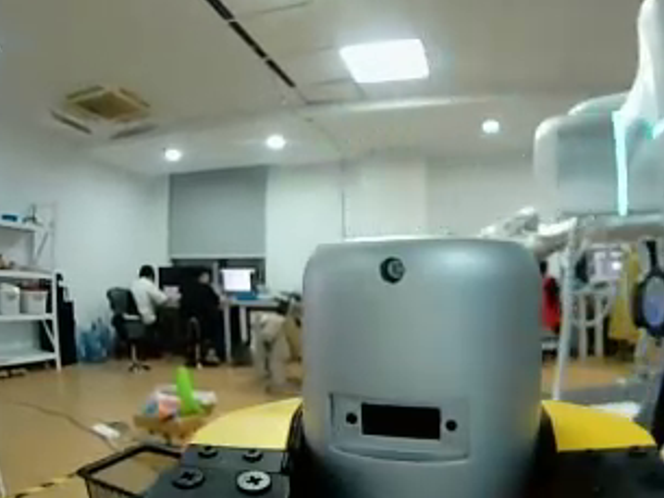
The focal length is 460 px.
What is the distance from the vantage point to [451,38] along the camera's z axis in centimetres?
295.2

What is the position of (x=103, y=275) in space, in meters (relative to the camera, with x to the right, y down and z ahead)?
(-2.808, 0.362, 5.139)

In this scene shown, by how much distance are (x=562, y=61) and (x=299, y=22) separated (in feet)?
6.858

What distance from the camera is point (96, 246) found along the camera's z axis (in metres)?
5.077

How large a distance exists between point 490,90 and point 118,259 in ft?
15.298

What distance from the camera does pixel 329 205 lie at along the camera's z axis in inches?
209.12

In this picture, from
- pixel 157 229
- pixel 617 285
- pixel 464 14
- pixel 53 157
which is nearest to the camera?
pixel 464 14

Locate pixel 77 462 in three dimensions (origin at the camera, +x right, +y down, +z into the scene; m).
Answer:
(-1.438, 1.154, 2.040)

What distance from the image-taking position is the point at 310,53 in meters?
3.224

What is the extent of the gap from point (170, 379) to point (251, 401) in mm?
1144

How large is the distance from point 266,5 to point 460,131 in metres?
2.746

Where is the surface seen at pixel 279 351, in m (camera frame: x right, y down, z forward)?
(-0.462, 0.866, 3.860)

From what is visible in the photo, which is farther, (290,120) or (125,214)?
(125,214)

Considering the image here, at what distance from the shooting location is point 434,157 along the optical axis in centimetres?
513.2

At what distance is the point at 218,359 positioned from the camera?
5232 millimetres

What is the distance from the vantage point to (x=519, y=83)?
3602 mm

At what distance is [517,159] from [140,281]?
4.728 metres

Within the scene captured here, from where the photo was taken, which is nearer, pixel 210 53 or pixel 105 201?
pixel 210 53

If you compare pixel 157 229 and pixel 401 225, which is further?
pixel 157 229

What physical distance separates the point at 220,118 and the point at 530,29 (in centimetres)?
305.9

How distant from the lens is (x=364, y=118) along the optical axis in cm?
437.1

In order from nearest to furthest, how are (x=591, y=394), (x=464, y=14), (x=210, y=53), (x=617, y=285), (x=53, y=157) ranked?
(x=591, y=394) → (x=464, y=14) → (x=210, y=53) → (x=617, y=285) → (x=53, y=157)

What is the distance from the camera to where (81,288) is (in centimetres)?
482.9
